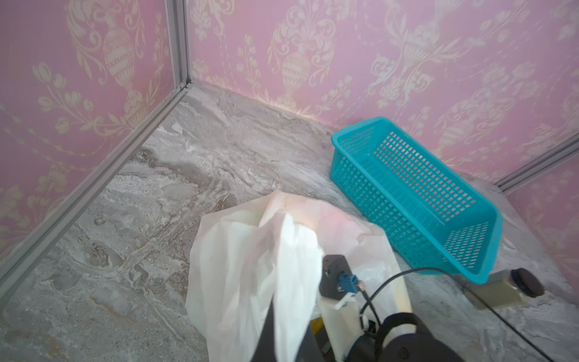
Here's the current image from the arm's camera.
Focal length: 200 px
| 3D distance between the point at (75, 119) and the point at (343, 265) | 0.469 m |
| the point at (67, 150) camera distance | 0.340 m |
| more remote of the point at (343, 265) and the point at (467, 317) | The point at (467, 317) |
| depth at the point at (367, 83) | 0.591 m |
| depth at the point at (75, 119) | 0.341 m |
| distance camera to the point at (451, 325) | 0.375 m |
| sensor-to-point at (362, 336) distance | 0.213 m |
| d(the point at (467, 317), the point at (362, 336)) | 0.339 m |
